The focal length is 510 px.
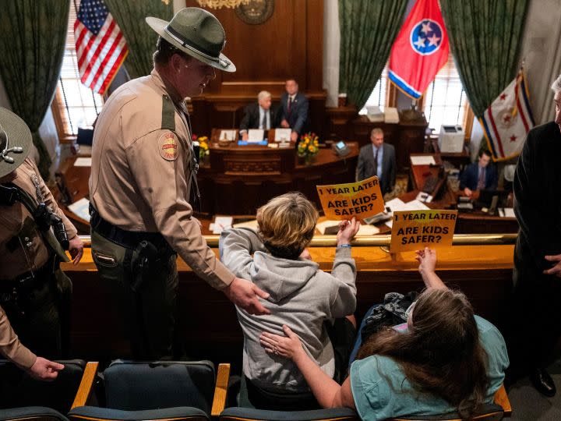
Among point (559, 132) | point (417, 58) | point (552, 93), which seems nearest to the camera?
point (559, 132)

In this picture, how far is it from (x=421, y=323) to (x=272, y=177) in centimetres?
515

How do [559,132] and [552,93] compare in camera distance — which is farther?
[552,93]

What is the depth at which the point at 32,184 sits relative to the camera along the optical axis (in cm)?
214

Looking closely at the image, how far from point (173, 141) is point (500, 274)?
1703 millimetres

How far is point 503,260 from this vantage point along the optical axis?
2.47 meters

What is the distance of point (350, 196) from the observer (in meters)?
2.30

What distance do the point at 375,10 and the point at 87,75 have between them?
14.5ft

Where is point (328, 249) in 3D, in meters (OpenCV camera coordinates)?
(0.24, 0.19, 2.56)

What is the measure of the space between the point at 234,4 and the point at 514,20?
12.7 feet

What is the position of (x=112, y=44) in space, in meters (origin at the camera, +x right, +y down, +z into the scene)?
(-2.52, -2.49, 7.69)

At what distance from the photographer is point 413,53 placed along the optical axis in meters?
7.74

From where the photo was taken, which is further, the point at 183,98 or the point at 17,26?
the point at 17,26

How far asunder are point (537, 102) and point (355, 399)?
21.1ft

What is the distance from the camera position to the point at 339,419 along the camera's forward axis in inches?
65.3

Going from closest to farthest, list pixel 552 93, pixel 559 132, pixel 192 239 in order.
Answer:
pixel 192 239 → pixel 559 132 → pixel 552 93

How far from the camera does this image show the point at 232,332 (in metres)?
2.70

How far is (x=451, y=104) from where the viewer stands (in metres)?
8.42

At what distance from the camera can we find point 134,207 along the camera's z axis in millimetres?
1916

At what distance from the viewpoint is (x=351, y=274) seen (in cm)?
202

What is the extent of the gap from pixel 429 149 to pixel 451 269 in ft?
19.6

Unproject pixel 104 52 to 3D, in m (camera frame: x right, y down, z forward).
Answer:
(-2.67, -2.38, 7.73)

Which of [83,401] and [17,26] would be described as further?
[17,26]
